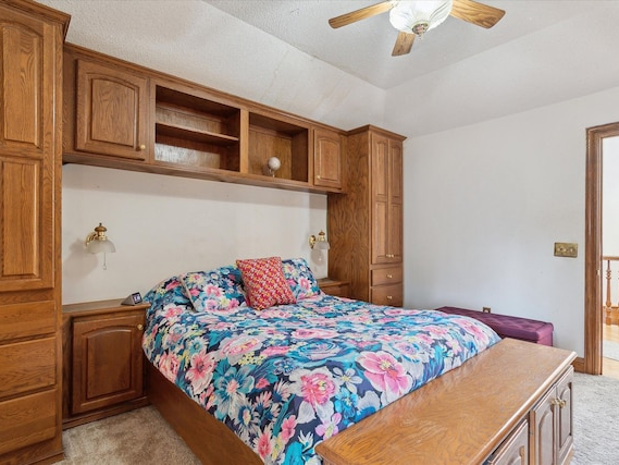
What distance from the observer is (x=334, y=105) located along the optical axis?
3562mm

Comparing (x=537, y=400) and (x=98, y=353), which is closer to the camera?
(x=537, y=400)

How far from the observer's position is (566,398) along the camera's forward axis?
176 cm

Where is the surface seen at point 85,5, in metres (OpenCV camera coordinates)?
(-1.38, -1.39, 2.08)

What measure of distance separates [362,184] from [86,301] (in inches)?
107

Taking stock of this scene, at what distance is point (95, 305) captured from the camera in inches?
93.6

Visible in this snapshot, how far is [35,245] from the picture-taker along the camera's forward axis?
5.80 ft

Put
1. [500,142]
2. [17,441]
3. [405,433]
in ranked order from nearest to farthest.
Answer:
[405,433], [17,441], [500,142]

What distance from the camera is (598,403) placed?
2.47m

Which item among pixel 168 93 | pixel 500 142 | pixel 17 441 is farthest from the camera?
pixel 500 142

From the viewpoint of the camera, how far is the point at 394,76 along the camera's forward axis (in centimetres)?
336

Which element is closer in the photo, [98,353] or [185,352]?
[185,352]

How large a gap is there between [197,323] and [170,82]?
1.78 m

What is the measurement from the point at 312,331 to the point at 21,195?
1.67 metres

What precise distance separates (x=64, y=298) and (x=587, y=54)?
14.2 feet

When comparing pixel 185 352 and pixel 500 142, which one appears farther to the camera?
pixel 500 142

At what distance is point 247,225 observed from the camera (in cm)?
337

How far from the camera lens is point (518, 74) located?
9.82 feet

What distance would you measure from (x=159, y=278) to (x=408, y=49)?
2.53 meters

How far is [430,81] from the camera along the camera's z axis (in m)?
3.36

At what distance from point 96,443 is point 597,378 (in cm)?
380

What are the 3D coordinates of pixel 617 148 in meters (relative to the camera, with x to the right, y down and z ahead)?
(4.40, -1.20, 4.89)

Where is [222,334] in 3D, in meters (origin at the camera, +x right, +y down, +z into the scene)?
(-0.47, 0.55, 1.82)
